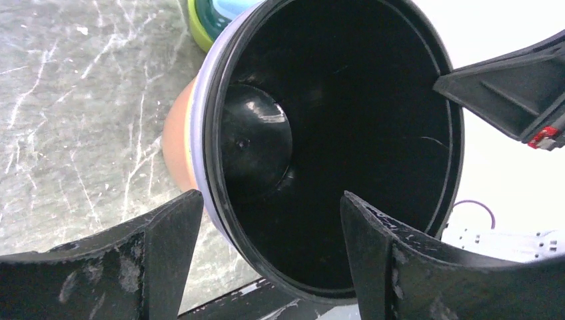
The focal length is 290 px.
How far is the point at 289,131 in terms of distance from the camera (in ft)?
1.263

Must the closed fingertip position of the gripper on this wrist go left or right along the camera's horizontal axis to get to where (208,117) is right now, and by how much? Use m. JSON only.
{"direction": "left", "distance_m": 0.033}

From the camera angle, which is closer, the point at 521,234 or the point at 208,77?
the point at 208,77

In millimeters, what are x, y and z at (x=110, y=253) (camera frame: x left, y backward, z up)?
(43, -72, -23)

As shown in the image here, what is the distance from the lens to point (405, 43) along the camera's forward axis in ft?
0.851

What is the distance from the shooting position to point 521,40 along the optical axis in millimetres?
652

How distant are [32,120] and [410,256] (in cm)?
46.1

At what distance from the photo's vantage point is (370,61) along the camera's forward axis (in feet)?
0.942

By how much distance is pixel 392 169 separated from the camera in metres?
0.304

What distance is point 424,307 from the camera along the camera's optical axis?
0.063 m

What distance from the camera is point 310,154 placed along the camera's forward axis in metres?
0.365

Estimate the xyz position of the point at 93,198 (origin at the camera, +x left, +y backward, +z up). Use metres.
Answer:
(0.256, -0.388, -0.050)

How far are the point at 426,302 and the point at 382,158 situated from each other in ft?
0.867

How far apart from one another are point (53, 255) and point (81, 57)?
434mm

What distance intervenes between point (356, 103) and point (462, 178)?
2.183 ft

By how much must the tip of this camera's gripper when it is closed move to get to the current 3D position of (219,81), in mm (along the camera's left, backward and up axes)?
(27, -6, 61)

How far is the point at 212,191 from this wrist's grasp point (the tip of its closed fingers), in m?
0.030

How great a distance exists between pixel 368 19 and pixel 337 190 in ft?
0.562

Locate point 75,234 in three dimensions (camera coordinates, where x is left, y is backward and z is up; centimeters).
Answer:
(27.1, -37.3, -9.5)

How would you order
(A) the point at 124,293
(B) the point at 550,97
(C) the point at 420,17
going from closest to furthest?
(A) the point at 124,293 → (B) the point at 550,97 → (C) the point at 420,17

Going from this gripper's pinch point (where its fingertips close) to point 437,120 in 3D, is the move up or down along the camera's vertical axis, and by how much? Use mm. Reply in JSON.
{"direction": "up", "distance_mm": 57}

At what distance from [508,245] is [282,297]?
389 millimetres

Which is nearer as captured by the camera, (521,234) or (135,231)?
(135,231)

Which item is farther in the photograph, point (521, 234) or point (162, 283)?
point (521, 234)

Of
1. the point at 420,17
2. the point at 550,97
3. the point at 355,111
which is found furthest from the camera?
the point at 355,111

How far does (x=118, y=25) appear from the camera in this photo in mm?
427

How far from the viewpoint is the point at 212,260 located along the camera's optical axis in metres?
0.466
